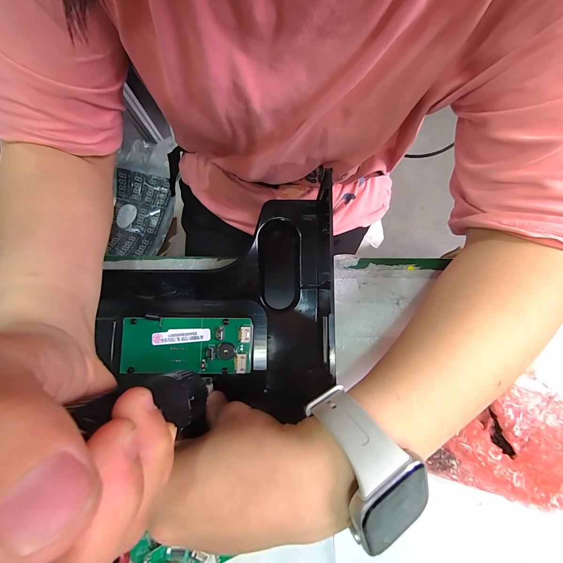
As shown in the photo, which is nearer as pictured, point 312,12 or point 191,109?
point 312,12

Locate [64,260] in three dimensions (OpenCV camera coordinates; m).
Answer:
(-0.132, -0.013, 0.166)

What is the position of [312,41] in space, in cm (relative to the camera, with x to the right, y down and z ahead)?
(2.0, -15.5, 17.6)

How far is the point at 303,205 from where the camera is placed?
23.2 centimetres

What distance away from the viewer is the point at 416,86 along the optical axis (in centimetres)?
19.3

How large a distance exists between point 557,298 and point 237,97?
0.262 meters

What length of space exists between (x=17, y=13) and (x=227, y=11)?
0.127m

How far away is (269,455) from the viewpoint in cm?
13.2

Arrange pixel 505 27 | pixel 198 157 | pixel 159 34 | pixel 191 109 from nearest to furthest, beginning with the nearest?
pixel 505 27, pixel 159 34, pixel 191 109, pixel 198 157

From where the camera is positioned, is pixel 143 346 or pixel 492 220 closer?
pixel 492 220

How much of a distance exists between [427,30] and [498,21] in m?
0.037

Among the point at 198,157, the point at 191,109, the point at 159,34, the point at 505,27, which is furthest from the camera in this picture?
the point at 198,157

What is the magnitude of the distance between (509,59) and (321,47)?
0.354 ft

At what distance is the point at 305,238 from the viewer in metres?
0.234

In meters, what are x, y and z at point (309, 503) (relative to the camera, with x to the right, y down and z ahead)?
(0.013, 0.098, 0.121)

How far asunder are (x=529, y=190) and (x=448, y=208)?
101.0 cm

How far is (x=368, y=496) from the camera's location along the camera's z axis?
0.111 m

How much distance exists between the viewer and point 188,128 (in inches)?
10.11

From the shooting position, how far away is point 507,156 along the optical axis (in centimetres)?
17.4

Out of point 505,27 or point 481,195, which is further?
point 481,195

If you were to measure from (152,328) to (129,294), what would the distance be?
0.037 metres

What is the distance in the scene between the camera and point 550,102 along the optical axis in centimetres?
15.0

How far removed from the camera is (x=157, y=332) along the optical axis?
9.23 inches
